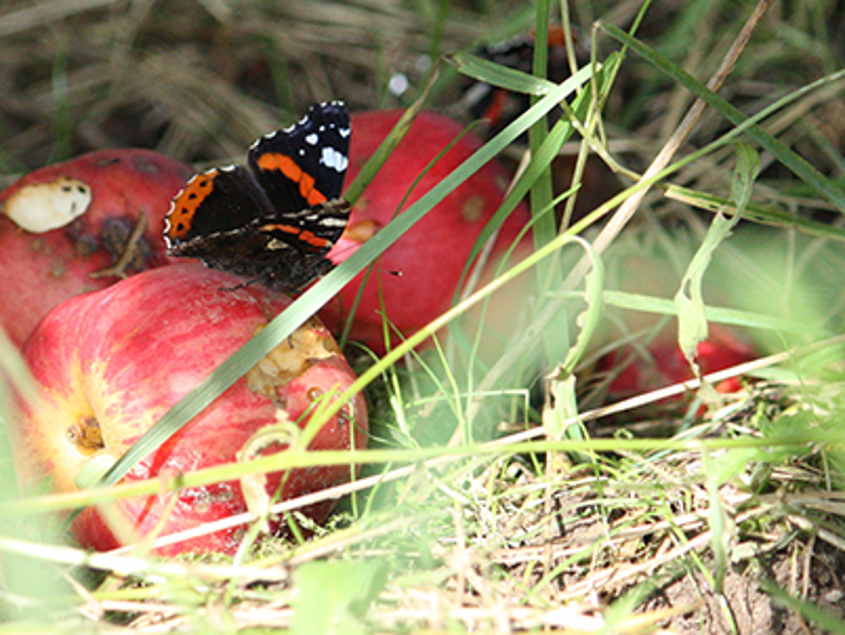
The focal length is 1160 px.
Q1. How far back from the lens is the fallen apple at (152,373) (millimetres)?
A1. Looks like 219 mm.

Q2. I'd like to know the distance between pixel (457,356) and the fallen apple at (152,373). Answer in millimetres.
A2. approx 87 mm

Q3. Would you say the red admiral butterfly at (270,205) or the green leaf at (703,257) is farther from the camera?
A3. The red admiral butterfly, it's more distant.

Q4. From where this photo was taken, how far away is pixel (80,221) (millimetres)?
A4. Estimated at 271 mm.

Q5. Taking depth into account, what's the distance between pixel (207,236) and the red admiral butterfly at (270,205) (millimetres)?
A5. approx 17 mm

Q6. Along the viewing direction, how far away is pixel (141,190) (millimetres)?
A6. It's 275 mm away.

Q7. What's the distance from my viewpoint to pixel (207,236) (millimetres)?
A7. 232 mm, roughly.

